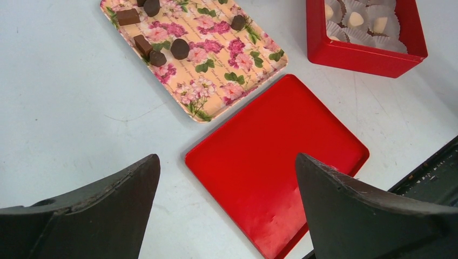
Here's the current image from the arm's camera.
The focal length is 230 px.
If x were measured leftward from the right edge, which of the red box at pixel <337, 54> and the image centre would have the higher x, the object or the centre?
The centre

Viewed in portrait after a clockwise quarter-turn, does the red box at pixel <337, 54> lie toward the bottom or top?
Bottom

